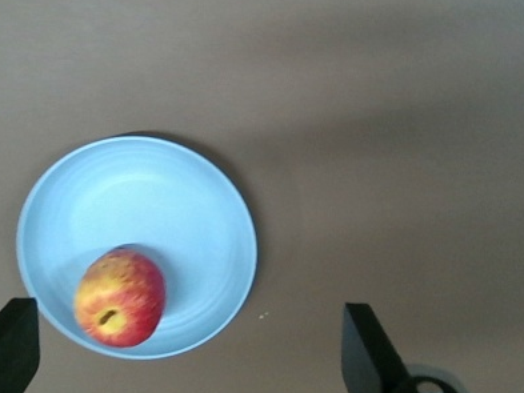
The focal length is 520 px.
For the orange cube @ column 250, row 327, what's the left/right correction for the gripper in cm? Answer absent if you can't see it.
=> absent
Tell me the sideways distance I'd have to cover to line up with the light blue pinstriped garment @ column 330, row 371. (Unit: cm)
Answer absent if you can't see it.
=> absent
